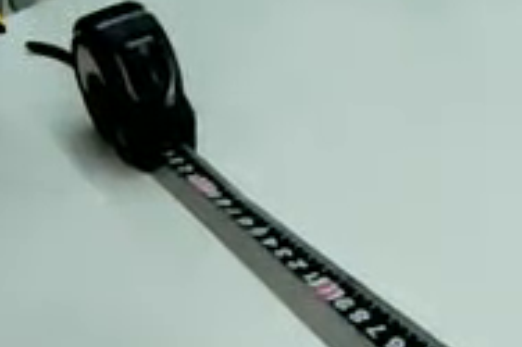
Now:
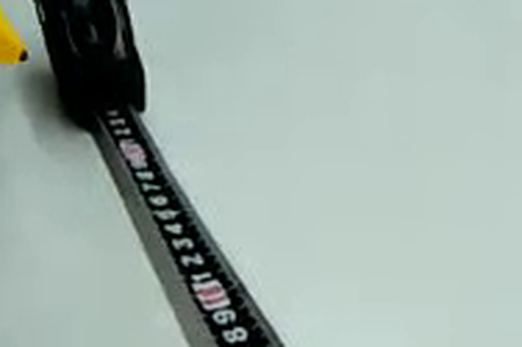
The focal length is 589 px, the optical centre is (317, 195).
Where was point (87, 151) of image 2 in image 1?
[150, 188]
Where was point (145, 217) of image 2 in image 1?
[241, 240]
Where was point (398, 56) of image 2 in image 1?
[404, 79]
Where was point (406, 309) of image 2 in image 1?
[478, 274]
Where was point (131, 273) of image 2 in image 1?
[236, 283]
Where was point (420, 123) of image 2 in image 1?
[440, 131]
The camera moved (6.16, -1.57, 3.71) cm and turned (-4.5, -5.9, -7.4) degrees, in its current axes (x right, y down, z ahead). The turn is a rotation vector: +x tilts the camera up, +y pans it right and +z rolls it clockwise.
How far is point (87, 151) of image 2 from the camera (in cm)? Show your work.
Match in image 1: (150, 188)
Lens distortion: too large to triangulate
Depth: about 28.1 cm
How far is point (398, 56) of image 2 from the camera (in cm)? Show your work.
Match in image 1: (404, 79)
Lens distortion: small
With the camera's turn undone = (404, 79) rotated by (4.5, 5.9, 7.4) degrees = (487, 44)
Shift in x = 487 - 398 = 89 px
Pixels from centre = 487 - 317 = 170 px
Depth = (focal length * move right - pixels from centre * move ahead) / shift = (589 * 6.16 - 170 * 3.71) / 89 = (3628.24 - 630.7) / 89 = 2997.54 / 89 = 33.7 cm
